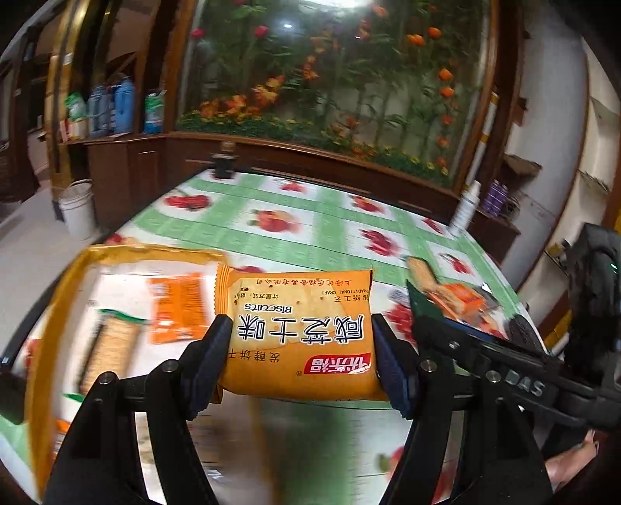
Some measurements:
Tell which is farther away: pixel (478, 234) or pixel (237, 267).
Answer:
Looks like pixel (478, 234).
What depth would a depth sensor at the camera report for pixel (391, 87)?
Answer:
Pixel (391, 87) sits about 39.4 inches away.
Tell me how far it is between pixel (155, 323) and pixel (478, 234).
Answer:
Somewhere around 63.8 inches.
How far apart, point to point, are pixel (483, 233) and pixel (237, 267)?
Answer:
The distance is about 59.7 inches.
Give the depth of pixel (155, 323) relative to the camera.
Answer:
Pixel (155, 323) sits about 7.9 inches away.
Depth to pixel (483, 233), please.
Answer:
It's 46.0 inches away.
